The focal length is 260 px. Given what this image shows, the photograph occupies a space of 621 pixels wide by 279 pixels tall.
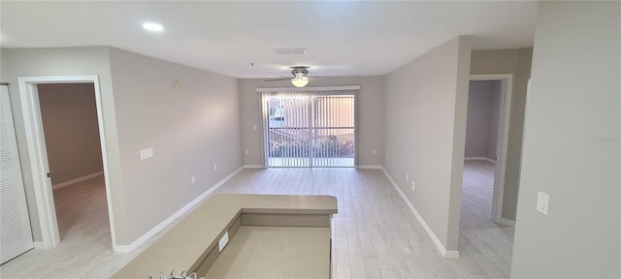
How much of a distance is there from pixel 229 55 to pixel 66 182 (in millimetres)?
5021

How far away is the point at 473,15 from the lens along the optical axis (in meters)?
1.87

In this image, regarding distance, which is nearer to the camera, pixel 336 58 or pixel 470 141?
pixel 336 58

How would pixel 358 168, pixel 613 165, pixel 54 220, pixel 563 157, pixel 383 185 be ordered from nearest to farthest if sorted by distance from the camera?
pixel 613 165
pixel 563 157
pixel 54 220
pixel 383 185
pixel 358 168

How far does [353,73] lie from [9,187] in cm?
536

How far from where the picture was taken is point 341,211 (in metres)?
3.93

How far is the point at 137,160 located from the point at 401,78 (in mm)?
4138

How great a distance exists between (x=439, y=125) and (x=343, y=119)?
3588 mm

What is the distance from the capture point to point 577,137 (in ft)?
4.31

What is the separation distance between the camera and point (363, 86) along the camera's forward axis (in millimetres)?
6238

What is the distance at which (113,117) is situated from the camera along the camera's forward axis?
8.93ft

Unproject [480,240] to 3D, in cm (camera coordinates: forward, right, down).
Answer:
(307, 200, 119)

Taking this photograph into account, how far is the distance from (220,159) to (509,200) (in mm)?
4891

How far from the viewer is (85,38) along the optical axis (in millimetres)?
2346

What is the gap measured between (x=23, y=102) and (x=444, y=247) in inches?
187

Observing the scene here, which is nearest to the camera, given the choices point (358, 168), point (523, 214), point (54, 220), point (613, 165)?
point (613, 165)

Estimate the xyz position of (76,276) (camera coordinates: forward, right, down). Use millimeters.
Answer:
(2518, -2257, 1322)

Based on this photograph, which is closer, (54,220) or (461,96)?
(461,96)

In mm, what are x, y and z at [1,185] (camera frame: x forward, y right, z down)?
(2740, -3240, 483)

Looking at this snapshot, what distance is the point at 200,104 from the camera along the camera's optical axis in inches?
177

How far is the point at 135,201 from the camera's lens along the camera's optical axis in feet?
9.92

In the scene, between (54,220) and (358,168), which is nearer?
(54,220)

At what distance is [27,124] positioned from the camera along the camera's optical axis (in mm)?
2812
